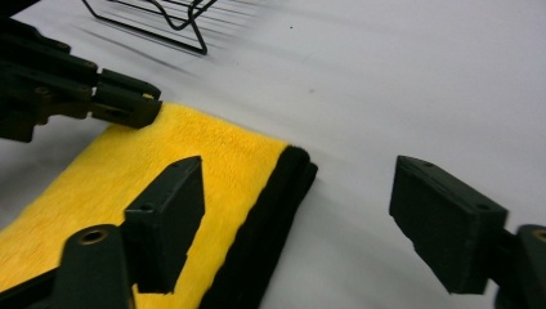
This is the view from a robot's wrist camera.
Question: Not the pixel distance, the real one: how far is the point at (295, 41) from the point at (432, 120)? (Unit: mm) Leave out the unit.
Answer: 131

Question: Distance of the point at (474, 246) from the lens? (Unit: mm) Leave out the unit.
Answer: 65

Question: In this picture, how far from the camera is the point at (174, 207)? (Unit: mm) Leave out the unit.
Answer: 73

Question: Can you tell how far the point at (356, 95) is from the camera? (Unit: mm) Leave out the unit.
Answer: 196

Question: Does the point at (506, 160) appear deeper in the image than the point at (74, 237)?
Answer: Yes

